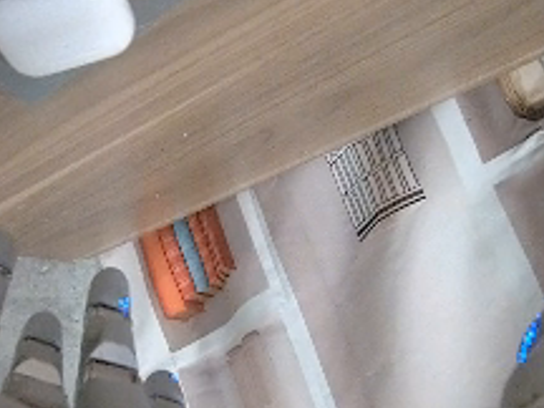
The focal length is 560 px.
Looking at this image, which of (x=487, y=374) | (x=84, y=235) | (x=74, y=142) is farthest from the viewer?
(x=84, y=235)

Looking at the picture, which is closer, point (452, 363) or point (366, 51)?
point (366, 51)

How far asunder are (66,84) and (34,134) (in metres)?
0.055

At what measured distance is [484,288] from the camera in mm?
449

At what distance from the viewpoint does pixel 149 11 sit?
27.3 centimetres

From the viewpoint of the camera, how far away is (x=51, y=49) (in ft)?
0.792

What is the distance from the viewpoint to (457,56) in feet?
1.321

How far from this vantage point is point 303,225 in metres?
0.504

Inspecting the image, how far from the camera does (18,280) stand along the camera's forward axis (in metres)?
0.518

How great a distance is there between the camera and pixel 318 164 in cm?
51.1

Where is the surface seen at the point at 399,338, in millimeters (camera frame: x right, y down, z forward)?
(101, 103, 465)

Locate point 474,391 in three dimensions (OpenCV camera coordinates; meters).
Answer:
(0.152, 0.134, 0.439)

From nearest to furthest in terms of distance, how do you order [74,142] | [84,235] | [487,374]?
[74,142] < [487,374] < [84,235]

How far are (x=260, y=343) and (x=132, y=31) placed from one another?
312mm

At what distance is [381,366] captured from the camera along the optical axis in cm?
46.7

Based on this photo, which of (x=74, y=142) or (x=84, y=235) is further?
(x=84, y=235)

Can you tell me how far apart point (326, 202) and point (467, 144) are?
11.4cm

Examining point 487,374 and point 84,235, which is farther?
point 84,235

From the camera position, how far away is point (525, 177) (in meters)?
0.450

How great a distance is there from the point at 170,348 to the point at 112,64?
339 mm

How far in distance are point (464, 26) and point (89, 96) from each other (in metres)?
0.223

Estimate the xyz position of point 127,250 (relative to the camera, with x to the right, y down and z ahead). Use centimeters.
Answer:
(-15.5, 4.6, 57.8)

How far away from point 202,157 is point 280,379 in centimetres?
19.4
